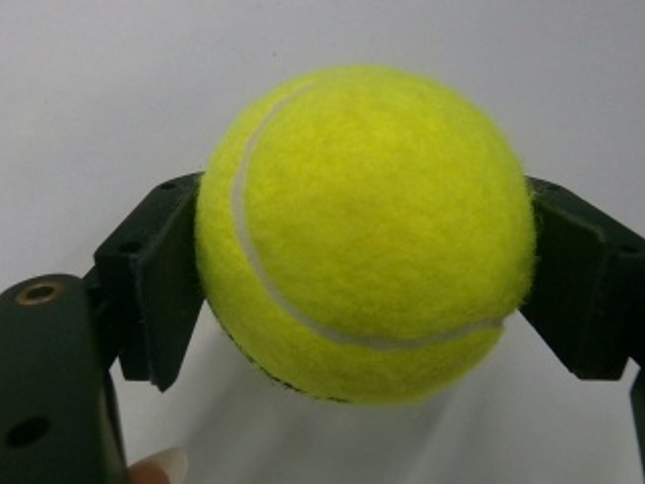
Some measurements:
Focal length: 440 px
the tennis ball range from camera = 77 mm
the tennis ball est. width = 68 mm
